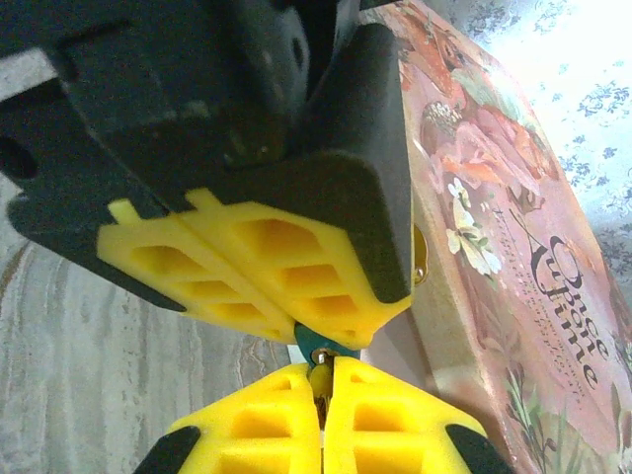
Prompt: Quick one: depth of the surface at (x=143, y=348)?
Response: 13.0 centimetres

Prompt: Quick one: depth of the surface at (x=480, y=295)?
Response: 11.5 centimetres

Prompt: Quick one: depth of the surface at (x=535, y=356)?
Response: 12.3 centimetres

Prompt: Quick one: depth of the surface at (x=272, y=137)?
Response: 3.5 centimetres

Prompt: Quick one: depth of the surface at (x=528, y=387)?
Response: 11.3 centimetres

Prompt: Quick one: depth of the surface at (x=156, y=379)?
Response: 12.9 centimetres

